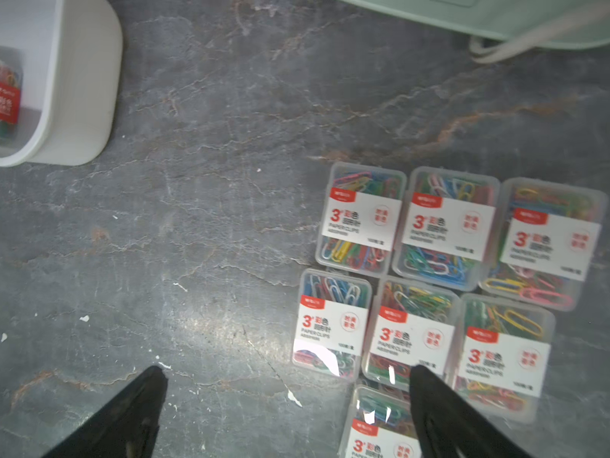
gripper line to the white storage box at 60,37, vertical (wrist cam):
Up: 0.119 m.
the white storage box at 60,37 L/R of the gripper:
Left.
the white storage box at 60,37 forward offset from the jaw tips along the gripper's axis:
0.145 m.
